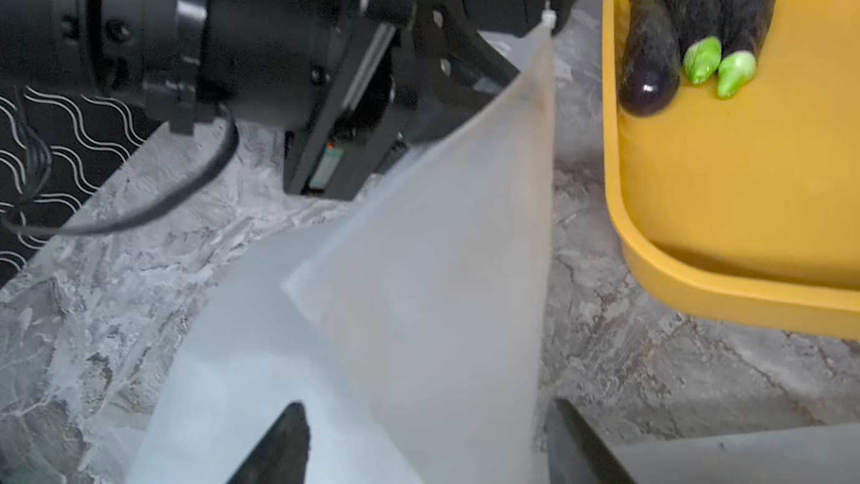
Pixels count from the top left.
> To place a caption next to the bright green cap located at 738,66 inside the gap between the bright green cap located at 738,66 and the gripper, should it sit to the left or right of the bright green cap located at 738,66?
left
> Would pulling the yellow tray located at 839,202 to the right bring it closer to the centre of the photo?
no
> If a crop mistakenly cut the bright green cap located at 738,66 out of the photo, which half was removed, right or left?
right
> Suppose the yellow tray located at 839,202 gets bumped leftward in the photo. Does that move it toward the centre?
yes
